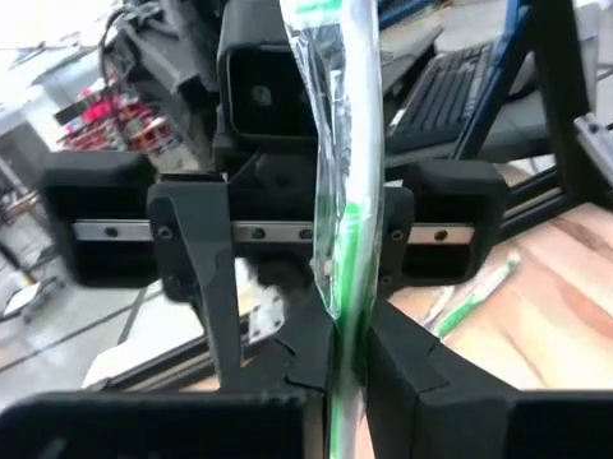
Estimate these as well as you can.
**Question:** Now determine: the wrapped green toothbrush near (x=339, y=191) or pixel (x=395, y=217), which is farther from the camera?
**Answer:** pixel (x=395, y=217)

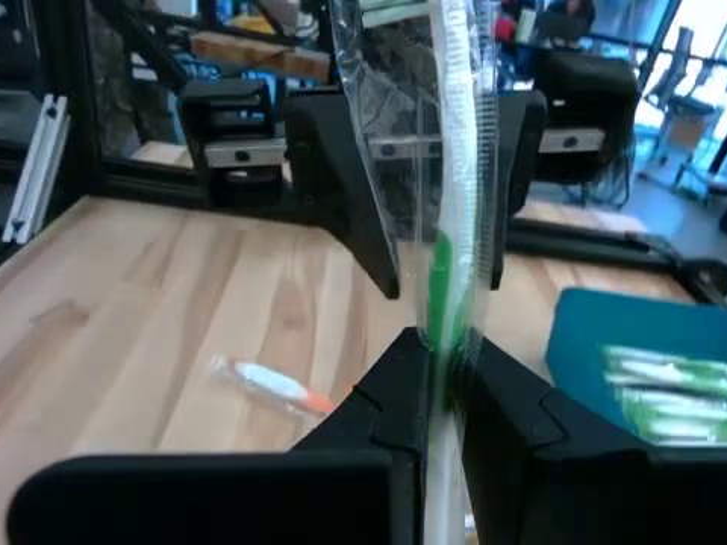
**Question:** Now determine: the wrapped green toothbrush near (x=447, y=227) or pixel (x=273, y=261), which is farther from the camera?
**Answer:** pixel (x=273, y=261)

